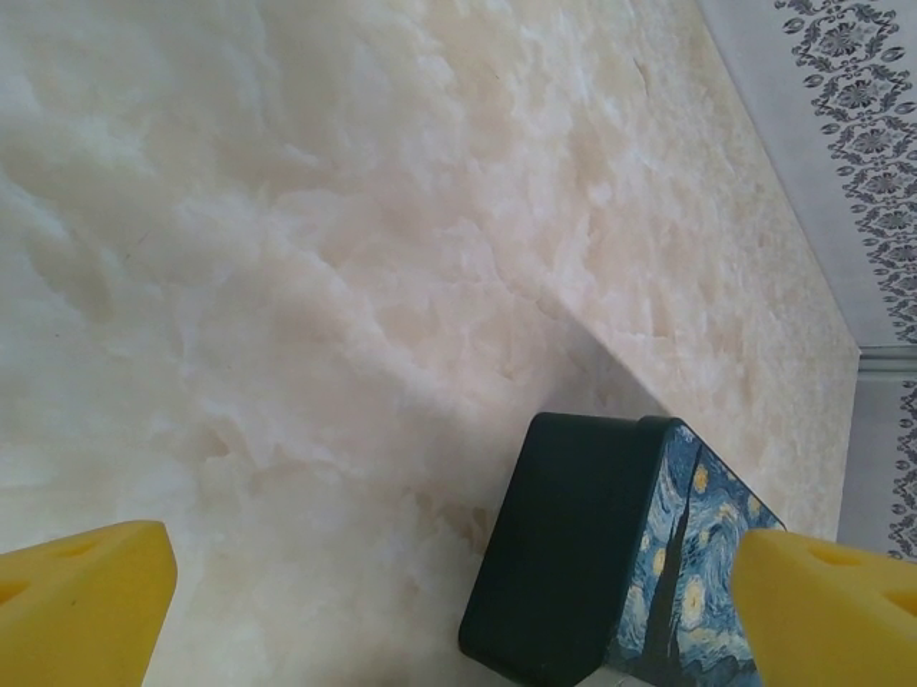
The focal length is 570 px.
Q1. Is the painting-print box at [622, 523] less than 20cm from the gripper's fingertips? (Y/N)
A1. Y

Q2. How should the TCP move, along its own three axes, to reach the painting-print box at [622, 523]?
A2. 6.9cm right, 9.2cm down, 10.5cm forward

